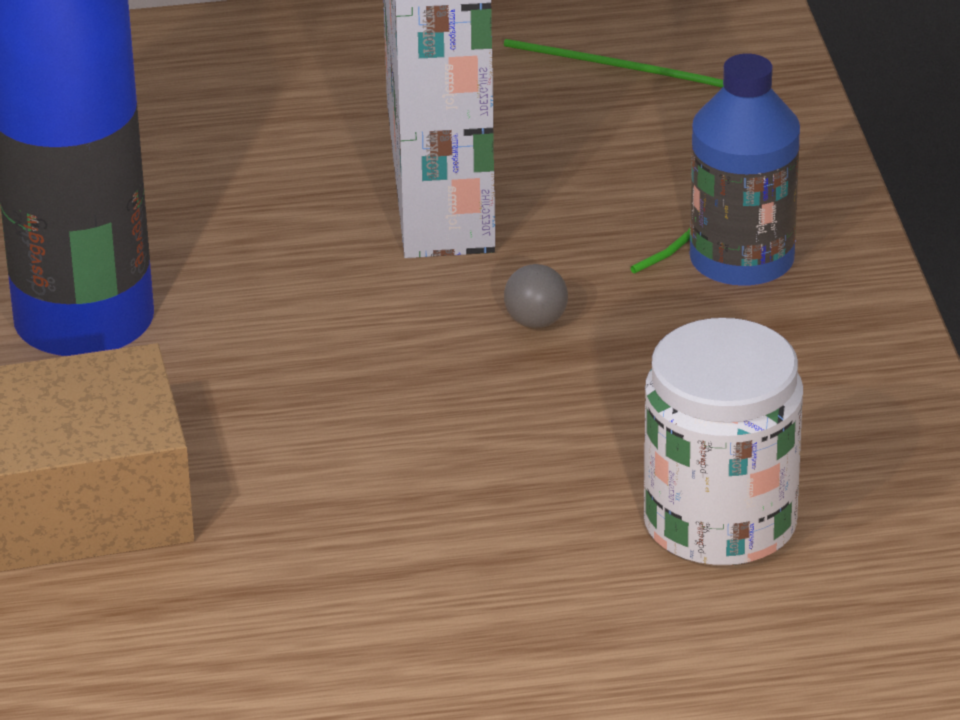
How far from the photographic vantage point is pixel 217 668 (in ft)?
6.890

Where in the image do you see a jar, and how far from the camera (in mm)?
(722, 442), 2103 mm

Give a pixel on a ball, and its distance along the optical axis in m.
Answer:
(535, 296), 2.323 m

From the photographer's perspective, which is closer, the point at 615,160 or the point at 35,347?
the point at 35,347

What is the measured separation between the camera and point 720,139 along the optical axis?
7.639ft

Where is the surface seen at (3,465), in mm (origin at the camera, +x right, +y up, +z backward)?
(-269, -59, -2135)

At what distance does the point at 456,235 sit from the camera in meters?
2.404

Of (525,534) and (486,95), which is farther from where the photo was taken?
(486,95)

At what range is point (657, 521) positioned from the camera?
7.097ft

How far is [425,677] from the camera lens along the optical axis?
2091 mm

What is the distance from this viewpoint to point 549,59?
2.599m

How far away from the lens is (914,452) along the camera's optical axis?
2.245m

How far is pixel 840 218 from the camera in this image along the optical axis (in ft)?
8.007

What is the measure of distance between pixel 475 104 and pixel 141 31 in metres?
0.379

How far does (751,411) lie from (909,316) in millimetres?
288

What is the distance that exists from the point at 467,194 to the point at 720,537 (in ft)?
1.143

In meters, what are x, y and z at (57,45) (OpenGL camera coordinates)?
(-0.245, 0.183, -2.199)

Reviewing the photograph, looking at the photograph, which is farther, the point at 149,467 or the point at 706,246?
the point at 706,246

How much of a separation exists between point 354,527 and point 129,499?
134 mm
